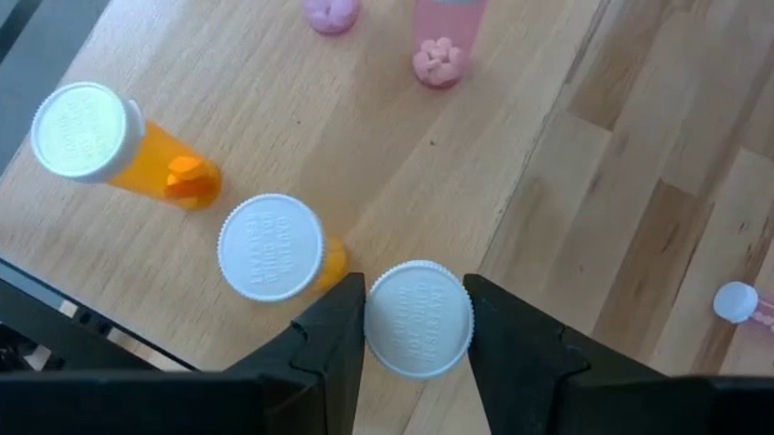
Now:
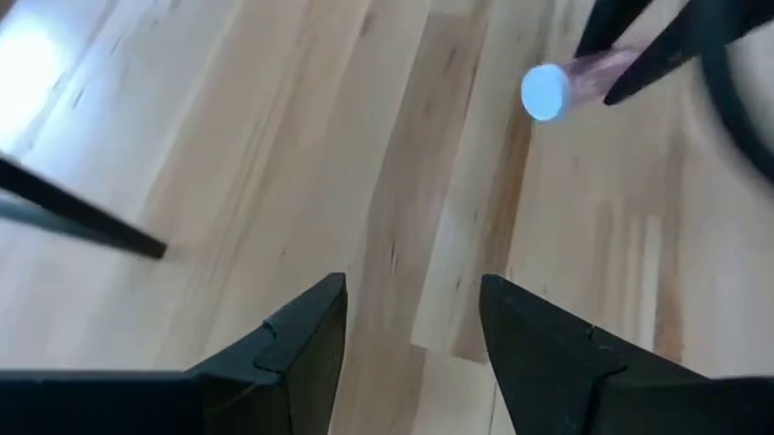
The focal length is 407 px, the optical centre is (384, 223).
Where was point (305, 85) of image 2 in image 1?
[530, 243]
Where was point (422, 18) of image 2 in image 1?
[649, 187]
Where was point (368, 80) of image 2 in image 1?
[588, 248]
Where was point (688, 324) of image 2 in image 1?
out of view
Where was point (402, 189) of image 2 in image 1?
hidden
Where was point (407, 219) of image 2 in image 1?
hidden
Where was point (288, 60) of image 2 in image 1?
[517, 213]
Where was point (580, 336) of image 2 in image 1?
on the gripper
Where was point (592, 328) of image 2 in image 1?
on the gripper
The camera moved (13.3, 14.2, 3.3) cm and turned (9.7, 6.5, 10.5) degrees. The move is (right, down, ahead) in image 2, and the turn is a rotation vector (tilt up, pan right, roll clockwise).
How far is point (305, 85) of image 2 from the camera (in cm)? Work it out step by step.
Match in image 1: (530, 243)
Lens distortion: small
Corrected for the turn = (530, 243) rotated by (-9.7, -6.5, -10.5) degrees = (489, 288)
Disparity in y = 288 - 85 = 203 px
Pixels from centre = 288 - 223 = 65 px
Depth = (focal length × move down - pixels from centre × move ahead) / disparity = (407 × 14.2 - 65 × 3.3) / 203 = (5779.4 - 214.5) / 203 = 5564.9 / 203 = 27.4 cm
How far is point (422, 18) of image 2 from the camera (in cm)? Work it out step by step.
Match in image 1: (649, 187)
Lens distortion: small
Corrected for the turn = (649, 187) rotated by (-9.7, -6.5, -10.5) degrees = (582, 216)
Disparity in y = 216 - 18 = 198 px
Pixels from centre = 216 - 223 = -7 px
Depth = (focal length × move down - pixels from centre × move ahead) / disparity = (407 × 14.2 - (-7) × 3.3) / 198 = (5779.4 - (-23.1)) / 198 = 5802.5 / 198 = 29.3 cm
